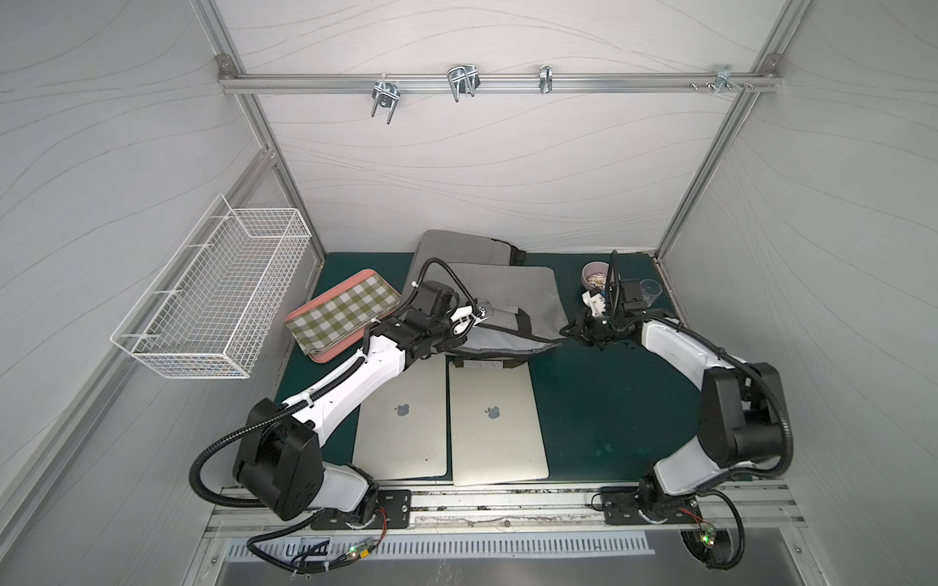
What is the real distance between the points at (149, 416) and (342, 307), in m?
0.53
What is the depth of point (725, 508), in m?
0.72
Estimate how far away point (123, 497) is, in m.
0.57
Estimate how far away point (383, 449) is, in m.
0.84
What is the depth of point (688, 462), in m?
0.58
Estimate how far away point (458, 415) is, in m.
0.88
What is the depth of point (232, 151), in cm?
85.0
